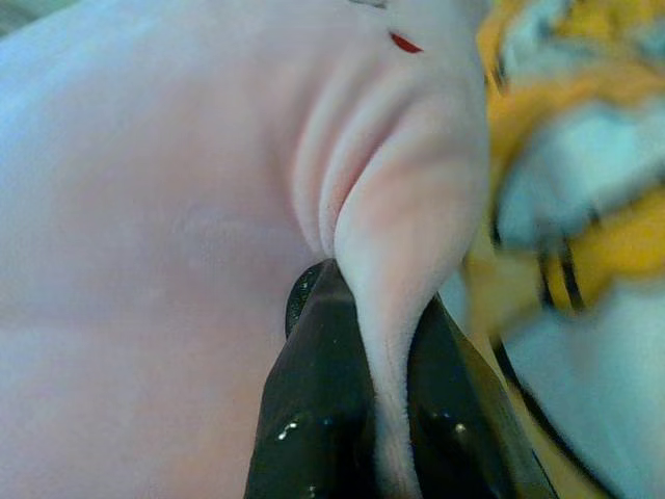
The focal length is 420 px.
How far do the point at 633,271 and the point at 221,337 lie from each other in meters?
0.19

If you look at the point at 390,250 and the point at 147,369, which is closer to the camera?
the point at 390,250

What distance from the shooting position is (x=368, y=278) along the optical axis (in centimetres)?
6.8

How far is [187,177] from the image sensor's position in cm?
9.9

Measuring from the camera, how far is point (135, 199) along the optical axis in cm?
9.4

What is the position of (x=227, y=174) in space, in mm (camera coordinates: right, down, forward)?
(-25, -17, 102)

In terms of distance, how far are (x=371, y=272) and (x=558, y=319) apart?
161 mm

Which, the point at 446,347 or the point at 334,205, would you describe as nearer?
the point at 446,347

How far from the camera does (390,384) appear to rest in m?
0.06

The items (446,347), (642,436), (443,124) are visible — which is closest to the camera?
(446,347)

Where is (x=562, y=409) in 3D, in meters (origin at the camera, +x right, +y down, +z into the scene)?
(0.092, 0.066, 0.169)

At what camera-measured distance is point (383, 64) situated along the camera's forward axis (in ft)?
0.33

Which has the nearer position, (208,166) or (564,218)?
(208,166)

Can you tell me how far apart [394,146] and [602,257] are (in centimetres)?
16.5

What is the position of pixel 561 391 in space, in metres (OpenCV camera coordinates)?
(0.094, 0.060, 0.173)

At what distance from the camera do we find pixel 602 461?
15.2cm

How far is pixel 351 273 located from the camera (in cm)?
7.0

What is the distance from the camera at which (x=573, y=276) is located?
0.20 meters

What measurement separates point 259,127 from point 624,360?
16.9 cm

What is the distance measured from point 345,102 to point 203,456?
0.263 ft

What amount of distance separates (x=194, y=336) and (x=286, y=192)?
0.04 m

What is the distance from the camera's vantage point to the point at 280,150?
102mm

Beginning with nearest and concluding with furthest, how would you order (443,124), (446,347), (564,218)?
(446,347), (443,124), (564,218)
